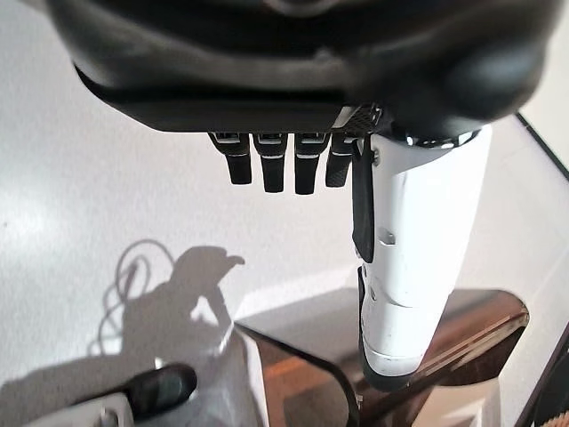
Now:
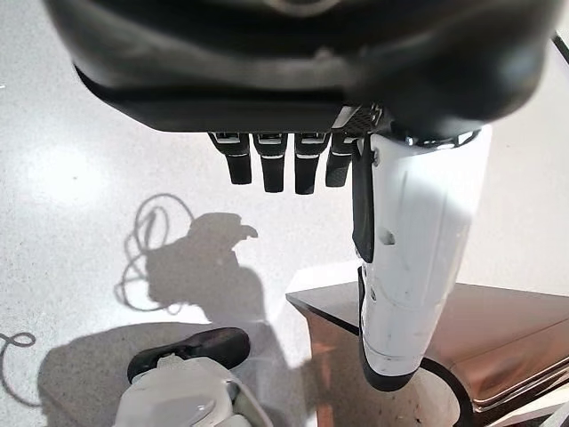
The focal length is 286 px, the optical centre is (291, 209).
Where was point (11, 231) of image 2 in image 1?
out of view
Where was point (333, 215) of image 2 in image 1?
[280, 238]
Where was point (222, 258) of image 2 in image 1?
[166, 291]
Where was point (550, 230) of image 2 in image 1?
[489, 234]
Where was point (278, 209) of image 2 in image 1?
[224, 237]
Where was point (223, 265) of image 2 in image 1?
[167, 299]
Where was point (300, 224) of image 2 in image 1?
[246, 250]
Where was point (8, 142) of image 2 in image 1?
out of view
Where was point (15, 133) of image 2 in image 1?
out of view
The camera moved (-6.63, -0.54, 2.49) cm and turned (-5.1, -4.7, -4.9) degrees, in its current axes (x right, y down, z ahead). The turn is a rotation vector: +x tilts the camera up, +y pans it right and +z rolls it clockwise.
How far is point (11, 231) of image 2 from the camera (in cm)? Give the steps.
Same point in image 1: out of view, so can't triangulate
Depth ≈ 43.1 cm
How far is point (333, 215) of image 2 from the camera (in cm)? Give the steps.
Same point in image 1: (280, 238)
Lens distortion: small
Corrected for the turn = (280, 238) rotated by (5.1, 4.7, 4.9) degrees = (302, 212)
Disparity in x = 302 − 333 = -31 px
Pixels from centre = 302 − 291 = 11 px
Depth = (focal length × move right − pixels from centre × move ahead) ÷ disparity = (286 × (-6.63) − 11 × 2.49) ÷ (-31) = (-1896.18 − 27.39) ÷ (-31) = -1923.57 ÷ (-31) = 62.1 cm
